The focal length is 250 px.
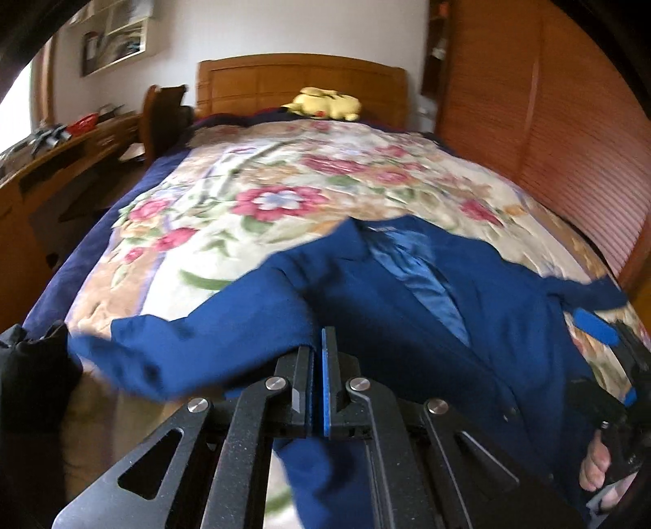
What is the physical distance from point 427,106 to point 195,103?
1.602m

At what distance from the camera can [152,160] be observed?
75.0 cm

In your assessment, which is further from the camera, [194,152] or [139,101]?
[139,101]

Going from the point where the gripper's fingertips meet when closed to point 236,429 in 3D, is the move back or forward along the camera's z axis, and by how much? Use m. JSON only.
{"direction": "back", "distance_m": 0.076}

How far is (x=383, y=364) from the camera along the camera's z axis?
0.223 meters

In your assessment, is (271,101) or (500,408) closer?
(500,408)

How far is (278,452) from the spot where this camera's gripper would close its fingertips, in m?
0.110

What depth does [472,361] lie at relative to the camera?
224 millimetres

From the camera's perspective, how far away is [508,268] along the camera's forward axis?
329mm

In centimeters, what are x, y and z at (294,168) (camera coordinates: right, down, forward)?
(-7.0, -29.3, 65.8)

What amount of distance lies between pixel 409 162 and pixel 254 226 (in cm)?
67.8

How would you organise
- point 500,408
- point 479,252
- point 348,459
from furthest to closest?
point 479,252 > point 500,408 > point 348,459

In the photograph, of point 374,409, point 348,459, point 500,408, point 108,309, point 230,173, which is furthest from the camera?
point 230,173

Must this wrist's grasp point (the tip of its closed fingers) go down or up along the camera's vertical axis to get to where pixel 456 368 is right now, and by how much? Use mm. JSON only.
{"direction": "down", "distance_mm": 63}

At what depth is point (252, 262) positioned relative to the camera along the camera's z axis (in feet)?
1.106

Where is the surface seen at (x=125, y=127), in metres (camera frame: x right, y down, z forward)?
(-1.113, -0.841, 0.936)

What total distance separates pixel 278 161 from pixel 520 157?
0.992 meters

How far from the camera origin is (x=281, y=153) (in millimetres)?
789

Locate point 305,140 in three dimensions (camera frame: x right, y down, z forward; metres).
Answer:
(-0.057, -0.562, 0.960)

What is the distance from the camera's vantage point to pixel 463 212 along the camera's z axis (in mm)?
525

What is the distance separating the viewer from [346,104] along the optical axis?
1158mm

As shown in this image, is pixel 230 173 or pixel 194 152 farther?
pixel 194 152

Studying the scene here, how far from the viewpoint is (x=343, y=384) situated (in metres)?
0.078

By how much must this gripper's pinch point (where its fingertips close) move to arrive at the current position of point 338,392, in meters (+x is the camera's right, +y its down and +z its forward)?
(0.006, 0.003, -0.057)

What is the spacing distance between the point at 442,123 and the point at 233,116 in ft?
4.005

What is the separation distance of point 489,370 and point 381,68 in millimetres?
1775

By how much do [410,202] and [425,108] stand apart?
1.515 metres
